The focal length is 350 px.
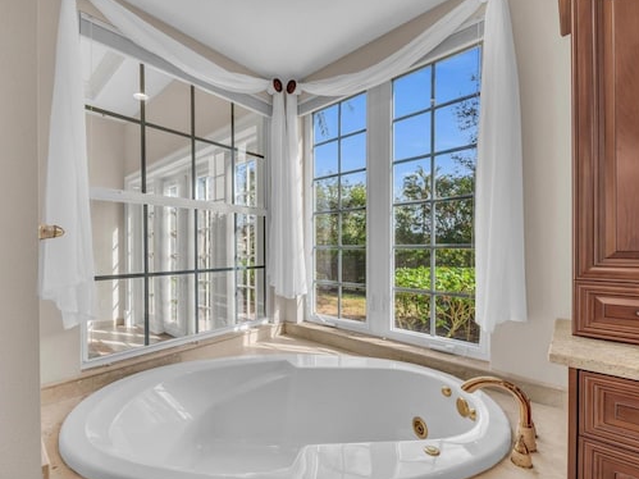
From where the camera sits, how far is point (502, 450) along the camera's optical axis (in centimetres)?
109

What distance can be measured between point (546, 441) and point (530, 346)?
465 millimetres

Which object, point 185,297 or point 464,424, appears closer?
point 464,424

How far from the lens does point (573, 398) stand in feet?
3.16

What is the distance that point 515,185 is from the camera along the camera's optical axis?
1552mm

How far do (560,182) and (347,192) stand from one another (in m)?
1.17

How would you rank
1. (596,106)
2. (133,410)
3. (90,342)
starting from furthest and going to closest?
(90,342), (133,410), (596,106)

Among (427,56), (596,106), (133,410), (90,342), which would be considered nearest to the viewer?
(596,106)

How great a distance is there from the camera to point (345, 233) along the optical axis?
2401 millimetres

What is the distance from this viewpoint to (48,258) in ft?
4.22

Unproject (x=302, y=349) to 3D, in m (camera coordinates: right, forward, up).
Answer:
(-0.12, 2.21, -0.69)

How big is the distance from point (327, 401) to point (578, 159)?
1.46 meters

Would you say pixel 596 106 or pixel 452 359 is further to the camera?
pixel 452 359

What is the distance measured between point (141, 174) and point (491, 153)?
1709mm

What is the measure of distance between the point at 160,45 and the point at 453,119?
157 centimetres

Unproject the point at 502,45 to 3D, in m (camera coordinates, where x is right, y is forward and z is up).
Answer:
(0.76, 1.57, 0.81)

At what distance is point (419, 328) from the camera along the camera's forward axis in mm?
2051

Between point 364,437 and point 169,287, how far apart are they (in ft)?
4.35

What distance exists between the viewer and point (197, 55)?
1945 mm

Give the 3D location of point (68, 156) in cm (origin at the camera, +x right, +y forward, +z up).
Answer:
(-102, 134, 33)

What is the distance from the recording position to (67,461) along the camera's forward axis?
93cm

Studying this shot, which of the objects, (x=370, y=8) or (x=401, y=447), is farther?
(x=370, y=8)

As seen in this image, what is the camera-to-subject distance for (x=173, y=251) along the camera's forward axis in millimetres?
2025
